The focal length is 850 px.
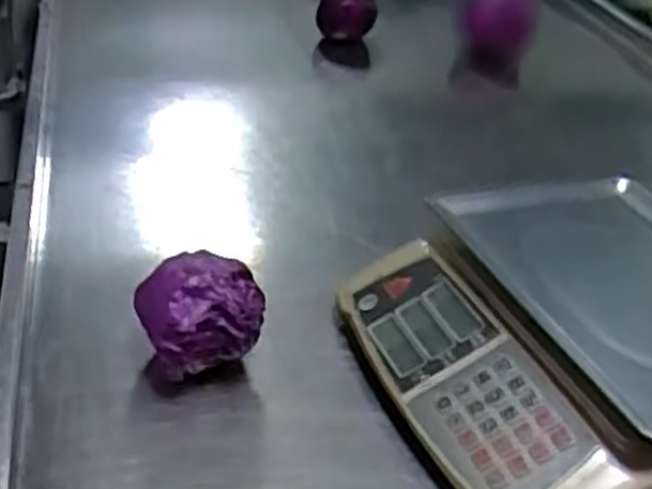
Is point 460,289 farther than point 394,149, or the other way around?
point 394,149

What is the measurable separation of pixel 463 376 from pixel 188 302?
0.238 metres

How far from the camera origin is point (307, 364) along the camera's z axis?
766 millimetres

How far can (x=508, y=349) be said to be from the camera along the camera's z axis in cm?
72.3

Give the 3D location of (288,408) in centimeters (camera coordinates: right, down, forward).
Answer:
(-3.2, 14.1, 71.9)

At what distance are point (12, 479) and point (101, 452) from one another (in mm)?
72

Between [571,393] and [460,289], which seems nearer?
[571,393]

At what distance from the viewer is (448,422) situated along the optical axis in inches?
27.15

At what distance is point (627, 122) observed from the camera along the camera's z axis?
1.466 meters

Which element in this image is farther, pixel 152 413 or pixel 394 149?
pixel 394 149

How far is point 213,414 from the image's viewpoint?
72.1cm

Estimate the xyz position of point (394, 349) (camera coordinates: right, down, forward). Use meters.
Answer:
(0.063, 0.097, 0.777)

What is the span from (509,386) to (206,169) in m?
0.567

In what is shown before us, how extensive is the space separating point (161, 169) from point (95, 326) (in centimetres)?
39.8

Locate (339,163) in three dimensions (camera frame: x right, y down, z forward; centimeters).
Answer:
(1.6, -9.7, 103.6)

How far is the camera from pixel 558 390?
69.6 centimetres

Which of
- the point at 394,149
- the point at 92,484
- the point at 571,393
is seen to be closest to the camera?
the point at 92,484

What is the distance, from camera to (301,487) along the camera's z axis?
65.4cm

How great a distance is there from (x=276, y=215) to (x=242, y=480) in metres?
0.408

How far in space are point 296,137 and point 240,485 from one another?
53.7cm

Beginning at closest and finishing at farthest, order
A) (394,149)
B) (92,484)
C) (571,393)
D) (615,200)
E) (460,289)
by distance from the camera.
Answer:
(92,484)
(571,393)
(460,289)
(615,200)
(394,149)

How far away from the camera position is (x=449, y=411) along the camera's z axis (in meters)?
0.694

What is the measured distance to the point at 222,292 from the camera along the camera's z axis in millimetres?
706
